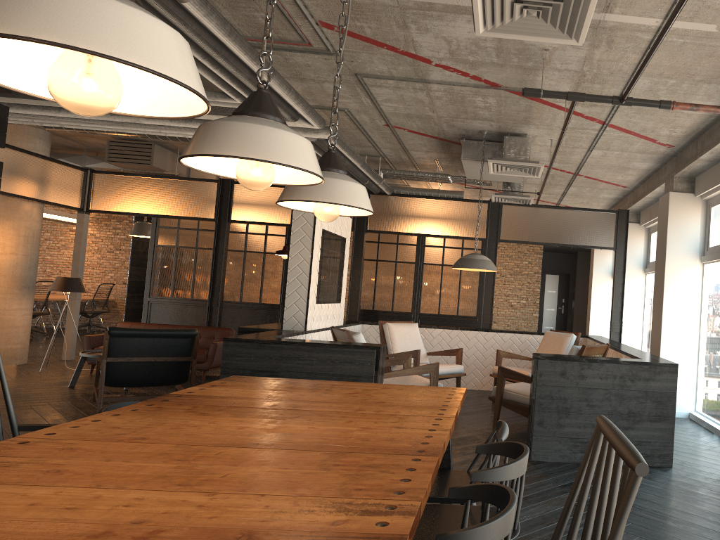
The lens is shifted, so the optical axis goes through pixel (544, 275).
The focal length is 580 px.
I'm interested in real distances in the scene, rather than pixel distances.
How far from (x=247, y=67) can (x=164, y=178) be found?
551 centimetres

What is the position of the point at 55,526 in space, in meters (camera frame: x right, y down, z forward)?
(-0.88, 0.45, 1.05)

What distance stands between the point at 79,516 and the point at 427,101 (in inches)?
197

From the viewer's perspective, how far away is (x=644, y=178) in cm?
831

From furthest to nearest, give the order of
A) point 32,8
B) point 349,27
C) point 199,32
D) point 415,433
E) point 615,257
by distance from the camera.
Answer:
1. point 615,257
2. point 349,27
3. point 199,32
4. point 415,433
5. point 32,8

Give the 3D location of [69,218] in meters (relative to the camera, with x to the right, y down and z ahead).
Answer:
(-10.11, -1.22, 12.42)

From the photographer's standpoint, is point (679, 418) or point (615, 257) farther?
point (615, 257)

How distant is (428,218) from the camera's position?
28.8ft

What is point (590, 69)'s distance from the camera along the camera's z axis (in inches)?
182

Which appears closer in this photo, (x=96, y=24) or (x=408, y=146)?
(x=96, y=24)

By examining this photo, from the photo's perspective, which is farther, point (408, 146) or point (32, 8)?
point (408, 146)

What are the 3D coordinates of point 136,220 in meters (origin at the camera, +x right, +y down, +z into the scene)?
(-9.15, -1.24, 13.07)

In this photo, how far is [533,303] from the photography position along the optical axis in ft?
44.7

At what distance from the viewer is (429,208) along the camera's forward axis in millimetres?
8786

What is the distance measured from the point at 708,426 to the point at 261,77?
5731 millimetres

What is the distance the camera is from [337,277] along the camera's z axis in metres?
6.59

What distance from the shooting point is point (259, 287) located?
9569mm

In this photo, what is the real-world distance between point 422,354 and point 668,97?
13.6 ft

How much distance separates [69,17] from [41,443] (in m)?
1.28

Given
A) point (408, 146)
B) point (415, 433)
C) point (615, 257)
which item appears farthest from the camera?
point (615, 257)

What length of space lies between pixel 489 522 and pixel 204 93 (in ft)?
3.54

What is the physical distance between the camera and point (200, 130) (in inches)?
59.1

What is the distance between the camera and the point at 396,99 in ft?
18.4
